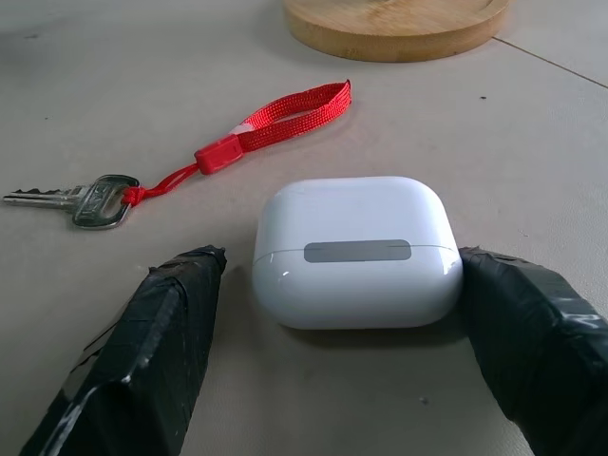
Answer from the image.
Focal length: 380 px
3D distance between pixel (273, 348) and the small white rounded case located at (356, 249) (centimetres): 3.3
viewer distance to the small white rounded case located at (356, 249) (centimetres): 8.6
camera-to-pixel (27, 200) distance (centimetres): 13.5
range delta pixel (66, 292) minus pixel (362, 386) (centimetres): 2.2
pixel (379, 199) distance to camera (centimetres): 9.7
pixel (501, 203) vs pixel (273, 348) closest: pixel (273, 348)
